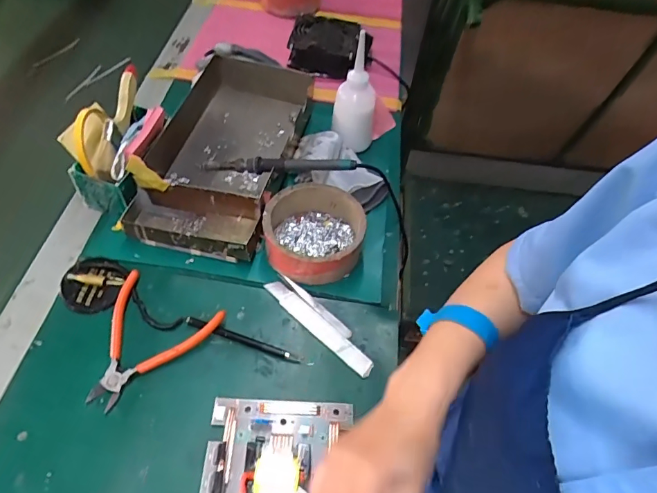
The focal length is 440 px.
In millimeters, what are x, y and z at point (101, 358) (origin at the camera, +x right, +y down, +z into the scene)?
(-235, 116, 459)

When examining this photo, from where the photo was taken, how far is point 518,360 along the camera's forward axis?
0.255m

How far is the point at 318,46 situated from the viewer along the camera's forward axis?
2.452ft

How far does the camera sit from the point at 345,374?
47.8cm

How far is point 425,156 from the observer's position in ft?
4.601

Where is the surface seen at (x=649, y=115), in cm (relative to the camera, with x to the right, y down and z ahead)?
(82.3, -33.7, 113.9)

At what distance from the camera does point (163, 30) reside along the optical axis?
2.643ft

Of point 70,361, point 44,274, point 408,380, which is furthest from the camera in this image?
point 44,274

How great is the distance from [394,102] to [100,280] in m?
0.549

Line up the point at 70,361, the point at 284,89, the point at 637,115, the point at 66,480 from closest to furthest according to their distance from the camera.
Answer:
the point at 66,480 → the point at 70,361 → the point at 284,89 → the point at 637,115

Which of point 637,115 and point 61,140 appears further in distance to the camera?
point 637,115

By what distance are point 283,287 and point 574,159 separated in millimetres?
1104

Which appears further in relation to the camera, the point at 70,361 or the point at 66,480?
the point at 70,361

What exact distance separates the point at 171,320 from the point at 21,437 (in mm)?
167

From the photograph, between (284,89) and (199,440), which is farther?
(284,89)

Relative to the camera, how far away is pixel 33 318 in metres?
0.485

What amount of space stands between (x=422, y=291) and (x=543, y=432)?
98.2 cm

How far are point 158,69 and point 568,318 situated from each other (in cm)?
74.6

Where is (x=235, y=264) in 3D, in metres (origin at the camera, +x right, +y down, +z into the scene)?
(-0.113, 0.022, 0.537)

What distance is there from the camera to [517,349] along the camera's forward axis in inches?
10.52

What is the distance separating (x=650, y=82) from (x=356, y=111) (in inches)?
33.10

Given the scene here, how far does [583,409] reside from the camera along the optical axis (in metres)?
0.211

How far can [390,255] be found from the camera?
0.576 m
